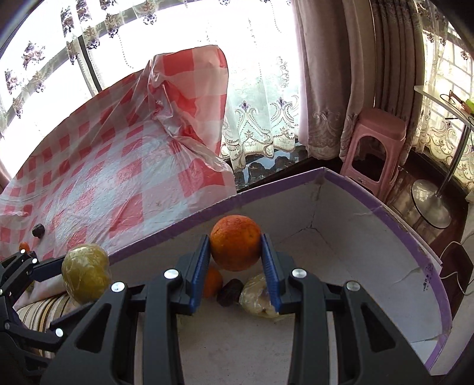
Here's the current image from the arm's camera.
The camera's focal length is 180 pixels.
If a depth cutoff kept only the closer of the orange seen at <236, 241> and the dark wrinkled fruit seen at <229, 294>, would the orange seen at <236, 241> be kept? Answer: yes
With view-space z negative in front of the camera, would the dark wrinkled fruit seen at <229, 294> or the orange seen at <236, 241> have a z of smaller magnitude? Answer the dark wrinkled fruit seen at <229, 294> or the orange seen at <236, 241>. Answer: the orange
